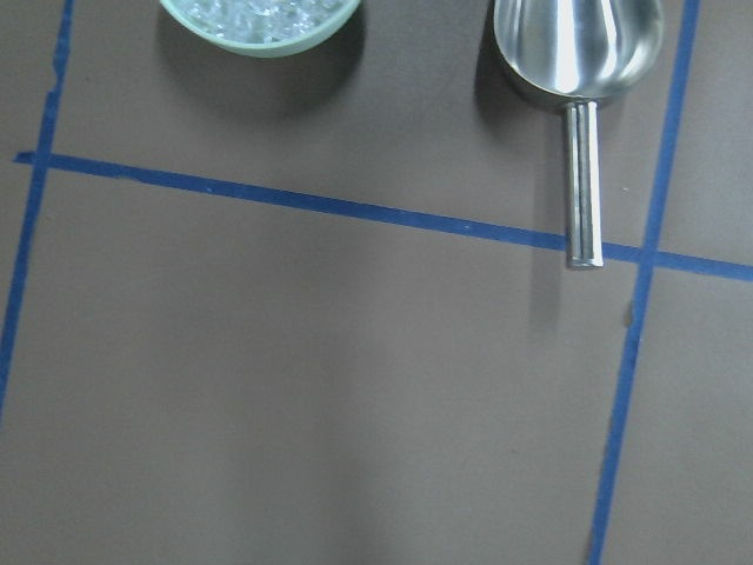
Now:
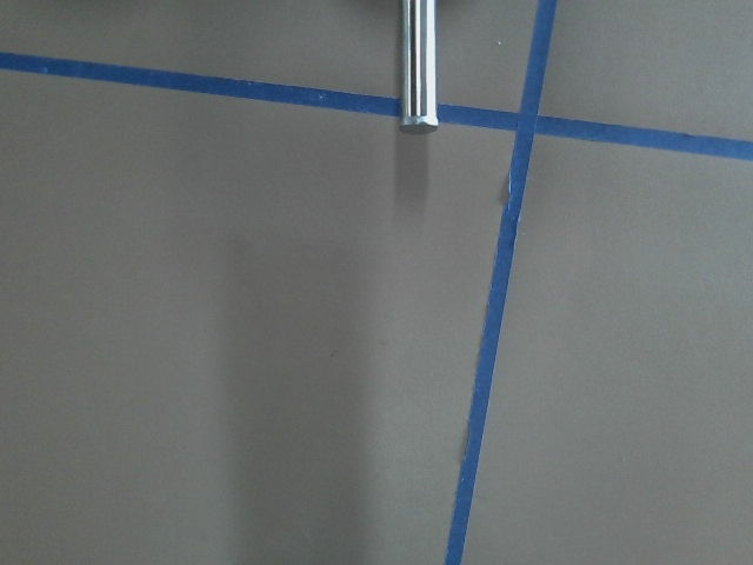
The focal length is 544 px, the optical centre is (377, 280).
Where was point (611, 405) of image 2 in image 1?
[721, 511]
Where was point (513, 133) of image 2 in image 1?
[636, 265]
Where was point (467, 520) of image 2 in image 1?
out of view
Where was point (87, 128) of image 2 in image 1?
[245, 244]
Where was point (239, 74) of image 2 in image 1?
[392, 203]
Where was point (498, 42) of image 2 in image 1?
[623, 188]
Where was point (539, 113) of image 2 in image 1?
[658, 249]
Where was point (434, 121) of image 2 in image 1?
[600, 263]
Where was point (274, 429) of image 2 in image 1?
[407, 533]
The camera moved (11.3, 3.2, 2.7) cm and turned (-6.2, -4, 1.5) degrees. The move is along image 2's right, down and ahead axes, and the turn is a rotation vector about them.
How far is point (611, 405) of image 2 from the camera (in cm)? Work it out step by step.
In image 1: (721, 511)
Lens distortion: small
Without the rotation = (721, 511) rotated by (6.2, 4, -1.5) degrees = (767, 444)
Shift in x = 767 - 611 = 156 px
Pixels from centre = 767 - 377 = 390 px
Depth = (focal length × move right - pixels from centre × move ahead) / shift = (544 × 11.3 - 390 × 2.7) / 156 = (6147.2 - 1053) / 156 = 5094.2 / 156 = 32.7 cm
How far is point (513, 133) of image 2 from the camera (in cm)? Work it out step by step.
In image 1: (636, 265)
Lens distortion: small
Without the rotation = (636, 265) rotated by (6.2, 4, -1.5) degrees = (686, 196)
Shift in x = 686 - 513 = 173 px
Pixels from centre = 686 - 377 = 309 px
Depth = (focal length × move right - pixels from centre × move ahead) / shift = (544 × 11.3 - 309 × 2.7) / 173 = (6147.2 - 834.3) / 173 = 5312.9 / 173 = 30.7 cm
